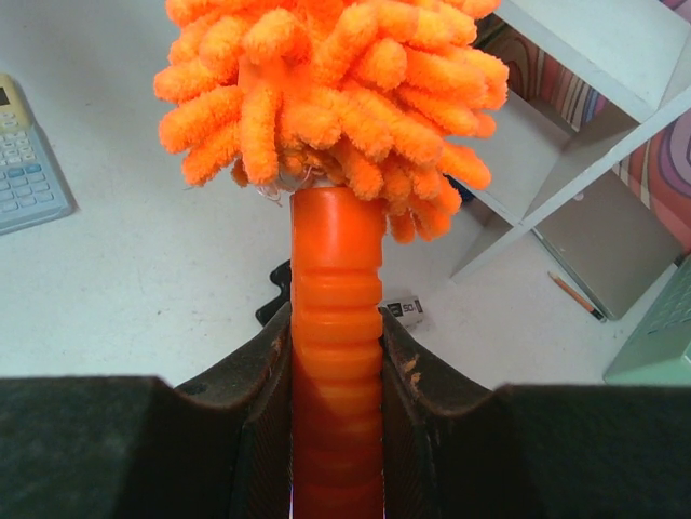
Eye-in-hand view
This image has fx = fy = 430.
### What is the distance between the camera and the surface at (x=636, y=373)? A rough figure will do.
Roughly 0.43 metres.

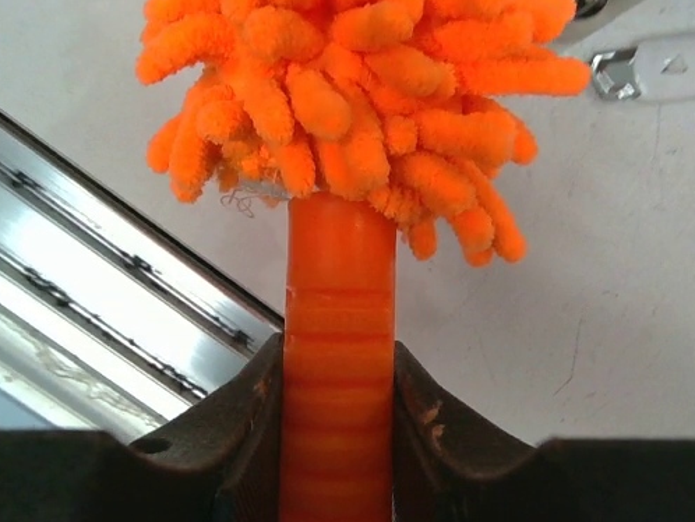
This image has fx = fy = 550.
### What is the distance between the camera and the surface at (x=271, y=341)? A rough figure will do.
Roughly 0.14 metres.

